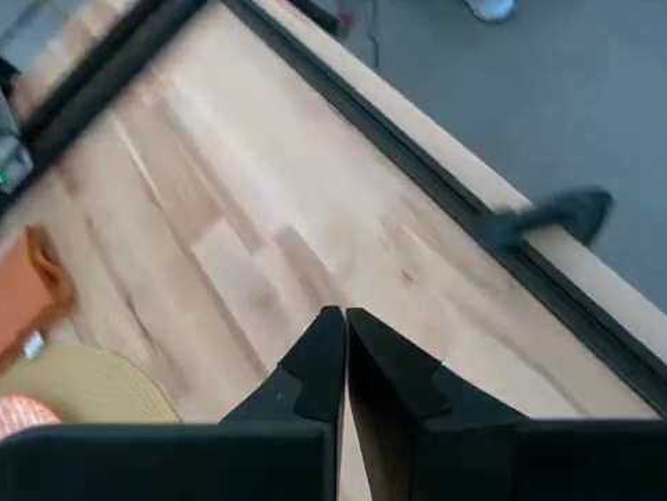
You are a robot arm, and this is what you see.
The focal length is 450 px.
[request] Could you check which is nearer to the camera, the surface at [487, 237] or the surface at [306, 397]? Return JSON.
[reply] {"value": "surface at [306, 397]"}
[request] The surface at [27, 177] is how far from the camera? [millimetres] Roughly is fine. Return JSON.
[reply] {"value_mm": 505}
[request] How do the surface at [466, 356] and the surface at [10, 267] compare, which is closer to the camera? Return JSON.
[reply] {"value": "surface at [466, 356]"}
